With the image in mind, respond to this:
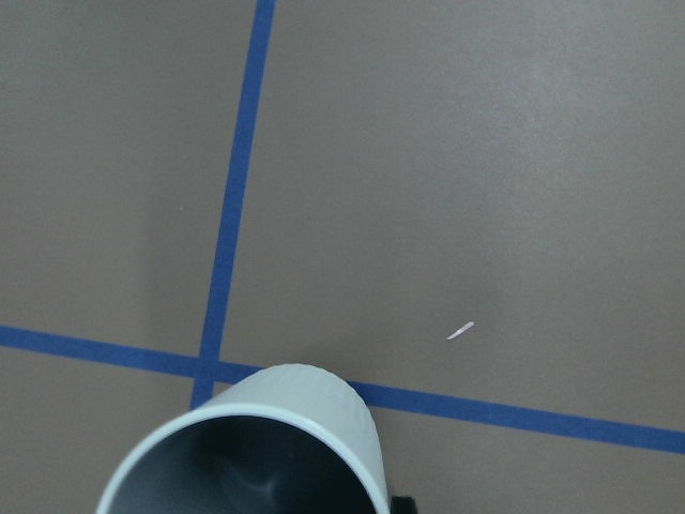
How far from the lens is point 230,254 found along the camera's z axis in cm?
24.8

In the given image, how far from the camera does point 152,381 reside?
24.2 centimetres

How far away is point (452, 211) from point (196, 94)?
14.6 cm

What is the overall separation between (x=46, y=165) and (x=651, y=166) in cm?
30.8

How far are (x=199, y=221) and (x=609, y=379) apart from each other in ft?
0.698

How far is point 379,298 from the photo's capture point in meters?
0.242

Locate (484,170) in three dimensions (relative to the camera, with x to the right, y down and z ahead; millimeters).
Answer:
(70, -42, 248)

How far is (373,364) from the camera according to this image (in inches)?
9.37

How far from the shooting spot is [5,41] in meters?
0.269

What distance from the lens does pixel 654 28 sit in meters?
0.254

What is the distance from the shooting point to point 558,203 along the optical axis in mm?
244

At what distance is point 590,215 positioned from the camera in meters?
0.243

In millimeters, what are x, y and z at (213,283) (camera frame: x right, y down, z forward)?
(-65, 14, 246)

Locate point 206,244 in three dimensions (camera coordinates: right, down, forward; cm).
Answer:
(-6.9, -0.5, 24.9)

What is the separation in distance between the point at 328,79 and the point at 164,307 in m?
0.143

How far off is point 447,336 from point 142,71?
21.0cm

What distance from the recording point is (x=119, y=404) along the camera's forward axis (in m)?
0.241

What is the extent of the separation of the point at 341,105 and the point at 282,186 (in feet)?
0.172
